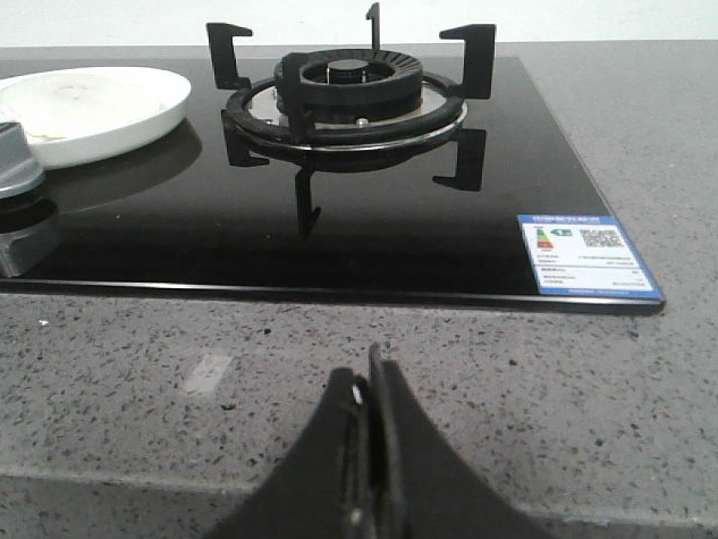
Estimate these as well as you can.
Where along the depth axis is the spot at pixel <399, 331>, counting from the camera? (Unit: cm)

~21.5 cm

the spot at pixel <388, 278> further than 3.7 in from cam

Yes

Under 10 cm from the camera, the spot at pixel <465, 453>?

No

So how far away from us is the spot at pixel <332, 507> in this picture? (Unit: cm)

~6.8 cm

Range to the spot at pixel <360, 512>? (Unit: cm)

~7.6 cm

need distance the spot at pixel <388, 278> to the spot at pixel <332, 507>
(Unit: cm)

~17.0 cm

